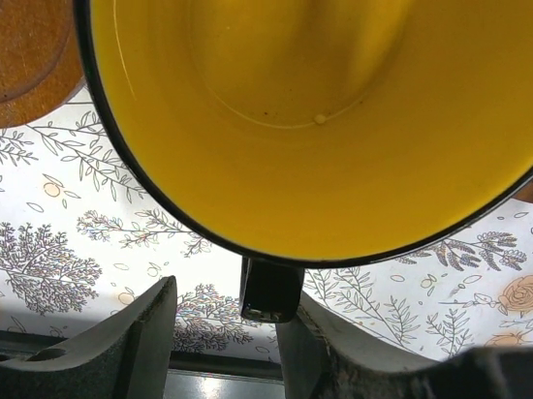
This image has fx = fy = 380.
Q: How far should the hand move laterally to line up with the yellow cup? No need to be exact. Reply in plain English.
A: Compared with the fingertips, the yellow cup sits off to the side by 3 centimeters right.
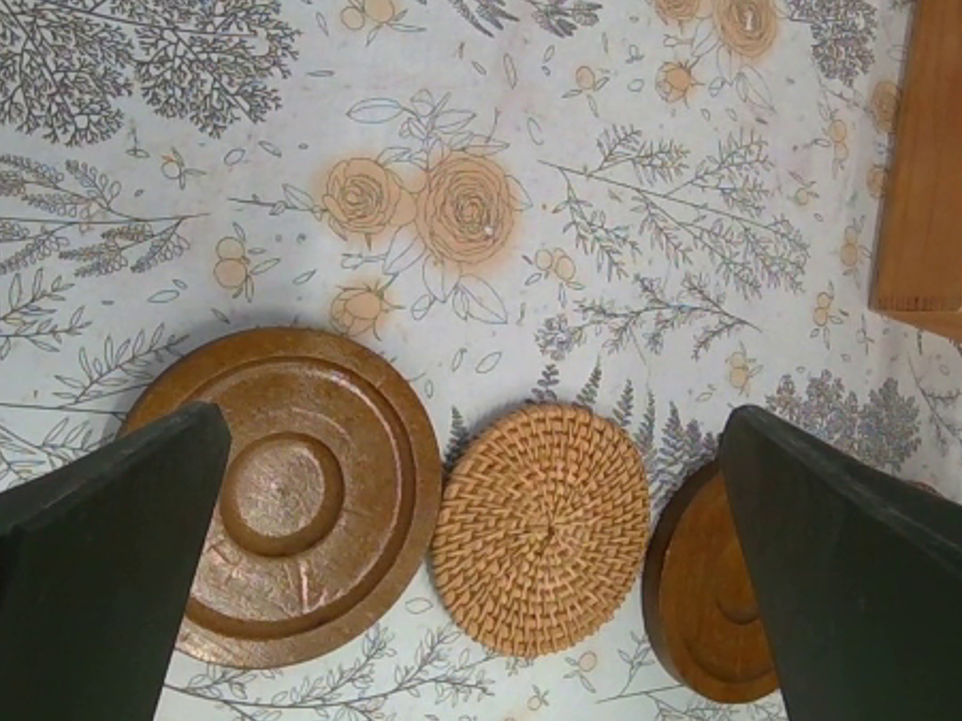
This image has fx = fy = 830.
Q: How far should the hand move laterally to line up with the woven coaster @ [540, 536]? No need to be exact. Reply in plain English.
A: Compared with the fingertips, the woven coaster @ [540, 536] sits off to the side by 2 centimeters right.
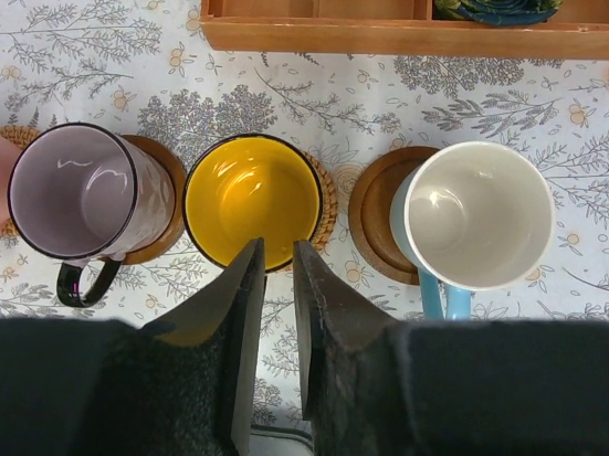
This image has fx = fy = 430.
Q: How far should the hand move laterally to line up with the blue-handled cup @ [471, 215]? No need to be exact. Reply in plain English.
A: Compared with the fingertips, the blue-handled cup @ [471, 215] sits off to the side by 15 centimeters right.
